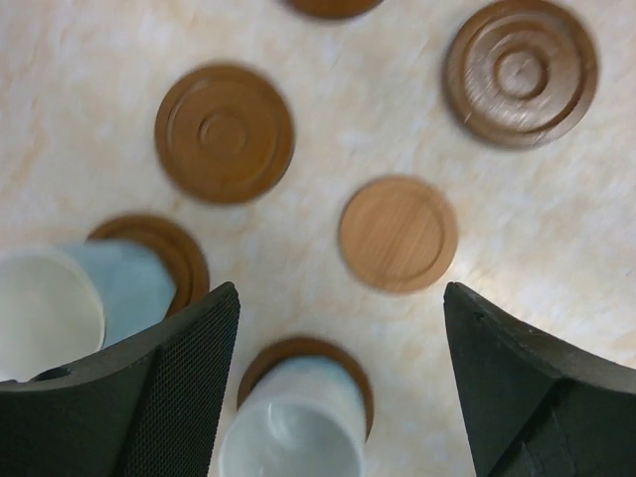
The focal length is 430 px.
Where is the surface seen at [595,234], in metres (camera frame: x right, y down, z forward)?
(0.212, -0.003, 0.314)

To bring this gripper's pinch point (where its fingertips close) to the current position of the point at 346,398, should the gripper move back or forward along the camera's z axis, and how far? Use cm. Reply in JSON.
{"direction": "forward", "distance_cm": 14.4}

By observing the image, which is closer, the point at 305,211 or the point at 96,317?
the point at 96,317

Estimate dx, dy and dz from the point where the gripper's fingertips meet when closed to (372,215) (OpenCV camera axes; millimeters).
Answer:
(34, -37, 180)

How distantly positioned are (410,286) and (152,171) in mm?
227

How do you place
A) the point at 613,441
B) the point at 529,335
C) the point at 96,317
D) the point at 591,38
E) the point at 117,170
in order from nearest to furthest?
the point at 613,441, the point at 529,335, the point at 96,317, the point at 591,38, the point at 117,170

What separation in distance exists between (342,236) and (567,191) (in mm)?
175

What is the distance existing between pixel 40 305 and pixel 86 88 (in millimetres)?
200

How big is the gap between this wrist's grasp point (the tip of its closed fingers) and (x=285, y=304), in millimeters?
204

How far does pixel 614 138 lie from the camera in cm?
30.9

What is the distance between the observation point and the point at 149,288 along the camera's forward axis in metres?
0.31

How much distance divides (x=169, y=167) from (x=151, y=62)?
8.9 centimetres

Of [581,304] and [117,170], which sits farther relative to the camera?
[117,170]

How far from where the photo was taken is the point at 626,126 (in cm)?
30.7

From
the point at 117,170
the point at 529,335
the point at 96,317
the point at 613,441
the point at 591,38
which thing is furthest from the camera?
the point at 117,170

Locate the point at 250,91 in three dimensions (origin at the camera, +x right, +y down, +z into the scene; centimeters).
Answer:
(-5.1, -11.2, 33.2)

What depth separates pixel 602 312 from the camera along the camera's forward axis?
1.039 ft

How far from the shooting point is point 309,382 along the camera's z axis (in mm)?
286

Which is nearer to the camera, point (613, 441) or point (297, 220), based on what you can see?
point (613, 441)

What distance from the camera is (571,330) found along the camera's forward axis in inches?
12.60

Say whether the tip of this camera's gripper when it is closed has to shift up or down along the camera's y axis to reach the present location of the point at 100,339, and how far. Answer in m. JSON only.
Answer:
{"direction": "down", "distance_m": 0.035}

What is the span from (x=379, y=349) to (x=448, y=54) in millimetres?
231

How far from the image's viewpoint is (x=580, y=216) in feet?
1.03

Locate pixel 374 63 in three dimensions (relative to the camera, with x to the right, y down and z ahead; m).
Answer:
(0.044, -0.136, 0.329)

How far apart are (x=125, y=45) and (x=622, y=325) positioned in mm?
451

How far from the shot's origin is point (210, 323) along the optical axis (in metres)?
0.12

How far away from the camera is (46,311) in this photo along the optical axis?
0.805ft
